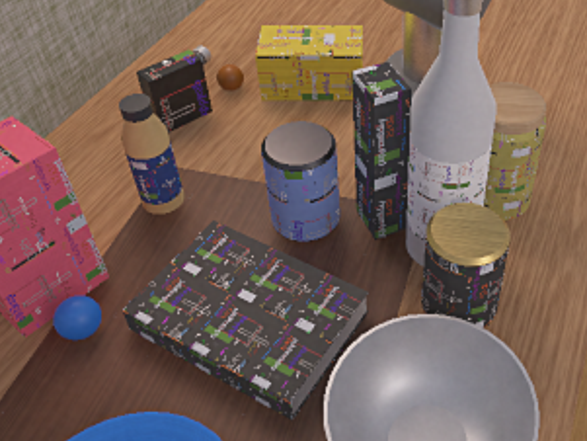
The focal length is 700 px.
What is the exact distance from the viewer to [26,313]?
2.260 ft

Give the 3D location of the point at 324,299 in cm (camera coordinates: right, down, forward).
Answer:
(3.1, 7.3, 65.9)

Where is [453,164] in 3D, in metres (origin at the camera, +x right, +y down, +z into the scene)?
(0.140, -0.048, 0.597)

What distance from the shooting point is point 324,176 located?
2.258 feet

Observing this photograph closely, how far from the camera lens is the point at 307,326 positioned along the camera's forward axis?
0.641 metres

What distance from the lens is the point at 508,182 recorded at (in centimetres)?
69.4

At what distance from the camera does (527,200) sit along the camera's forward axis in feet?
2.391

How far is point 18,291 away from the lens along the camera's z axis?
0.669m

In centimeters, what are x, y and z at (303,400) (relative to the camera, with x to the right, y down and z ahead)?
(1.1, 15.5, 62.6)

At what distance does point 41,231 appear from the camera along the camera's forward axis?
2.142 ft

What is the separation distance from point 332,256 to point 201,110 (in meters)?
0.291

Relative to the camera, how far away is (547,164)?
797 millimetres

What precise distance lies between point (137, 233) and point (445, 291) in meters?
0.346

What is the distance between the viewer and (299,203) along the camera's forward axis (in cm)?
70.4

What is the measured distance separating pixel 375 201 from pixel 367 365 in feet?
0.567
